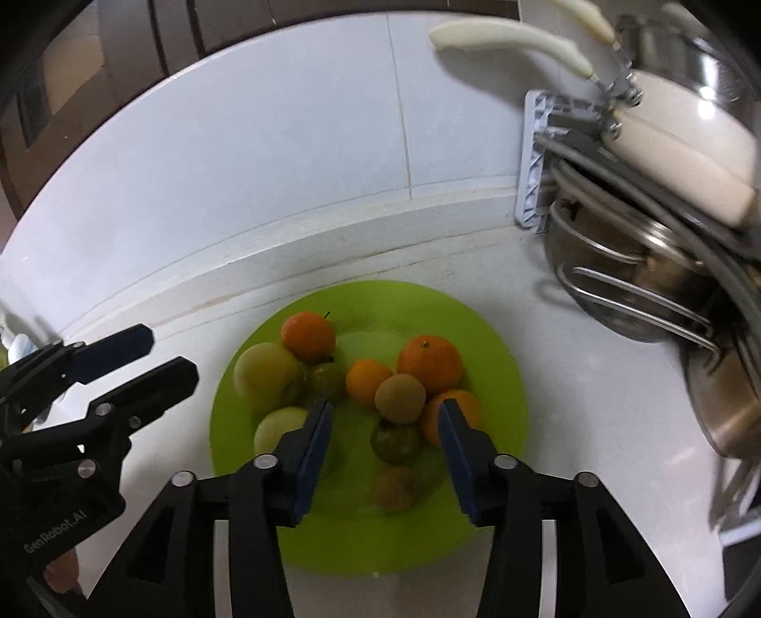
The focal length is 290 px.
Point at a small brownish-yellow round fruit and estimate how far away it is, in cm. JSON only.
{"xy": [400, 398], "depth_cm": 15.8}
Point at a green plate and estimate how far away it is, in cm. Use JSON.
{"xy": [345, 537], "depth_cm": 13.5}
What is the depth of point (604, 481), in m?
0.137
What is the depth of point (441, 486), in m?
0.152
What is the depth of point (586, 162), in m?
0.162
